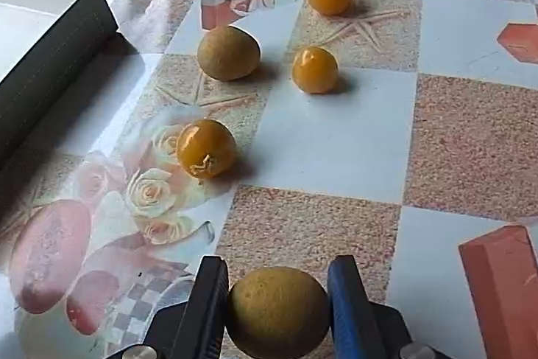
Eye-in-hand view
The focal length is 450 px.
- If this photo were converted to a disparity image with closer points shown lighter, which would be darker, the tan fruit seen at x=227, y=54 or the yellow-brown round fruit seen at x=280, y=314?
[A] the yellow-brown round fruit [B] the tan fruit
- [B]
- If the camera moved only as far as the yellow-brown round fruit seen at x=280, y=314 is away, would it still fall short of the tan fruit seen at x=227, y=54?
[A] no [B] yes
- [B]
